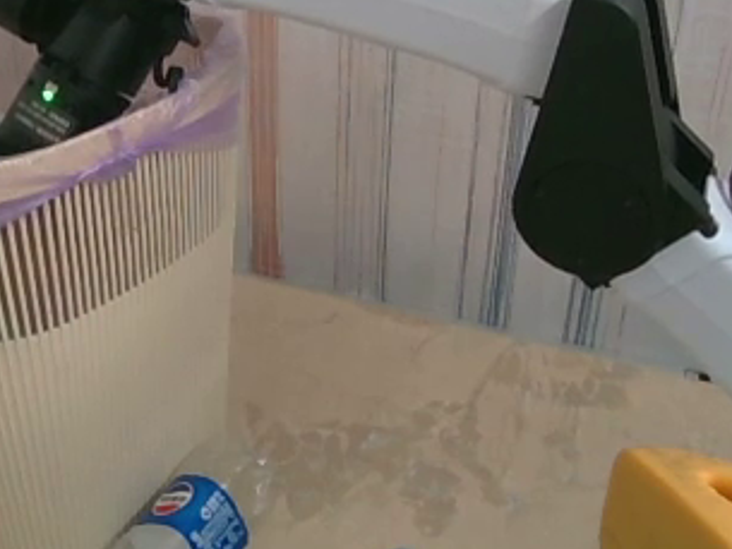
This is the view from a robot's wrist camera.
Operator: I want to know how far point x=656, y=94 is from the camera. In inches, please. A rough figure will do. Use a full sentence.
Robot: Point x=656, y=94 appears at a camera distance of 15 in.
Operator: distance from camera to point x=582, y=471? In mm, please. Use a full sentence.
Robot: Relative to the camera, point x=582, y=471 sits at a depth of 684 mm.
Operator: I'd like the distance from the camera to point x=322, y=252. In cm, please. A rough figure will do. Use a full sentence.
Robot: The z-distance from the camera to point x=322, y=252 is 91 cm.
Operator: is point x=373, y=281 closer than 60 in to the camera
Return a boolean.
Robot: True
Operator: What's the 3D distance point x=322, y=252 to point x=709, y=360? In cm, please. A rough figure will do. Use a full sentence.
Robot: The actual distance between point x=322, y=252 and point x=709, y=360 is close to 50 cm.
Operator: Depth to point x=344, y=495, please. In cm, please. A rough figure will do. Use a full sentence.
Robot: Along the camera's viewing axis, point x=344, y=495 is 65 cm out.
